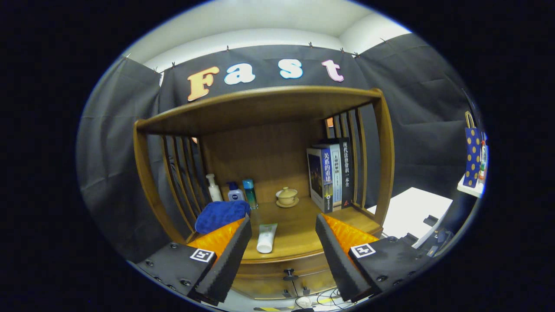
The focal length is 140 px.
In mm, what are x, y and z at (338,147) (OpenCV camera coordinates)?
(184, -54, 435)

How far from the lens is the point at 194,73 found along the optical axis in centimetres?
73.3

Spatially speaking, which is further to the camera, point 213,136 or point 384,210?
point 213,136

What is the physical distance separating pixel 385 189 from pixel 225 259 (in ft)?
1.22

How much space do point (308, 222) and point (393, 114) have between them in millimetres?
1285

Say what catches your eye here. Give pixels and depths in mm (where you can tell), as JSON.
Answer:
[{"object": "blue cloth", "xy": [220, 214], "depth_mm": 430}, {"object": "drawer", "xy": [282, 284]}, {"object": "white tube", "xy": [265, 238], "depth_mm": 330}, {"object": "countertop", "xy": [299, 234], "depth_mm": 364}, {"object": "saucer", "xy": [287, 204], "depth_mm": 557}]

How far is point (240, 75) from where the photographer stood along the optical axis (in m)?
0.80

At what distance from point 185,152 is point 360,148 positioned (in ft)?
1.96

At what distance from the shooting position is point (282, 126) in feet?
2.05

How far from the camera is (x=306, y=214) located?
480 millimetres

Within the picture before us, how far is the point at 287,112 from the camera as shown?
1.436 ft

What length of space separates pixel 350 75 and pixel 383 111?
115.6cm

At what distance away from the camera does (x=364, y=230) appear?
30.2cm

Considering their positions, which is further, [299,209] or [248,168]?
[248,168]

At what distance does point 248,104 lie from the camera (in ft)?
0.99

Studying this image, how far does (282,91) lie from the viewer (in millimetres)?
262

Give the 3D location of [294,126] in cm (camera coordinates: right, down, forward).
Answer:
(5.6, -18.7, 63.0)

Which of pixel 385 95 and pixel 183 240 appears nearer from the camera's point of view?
pixel 183 240
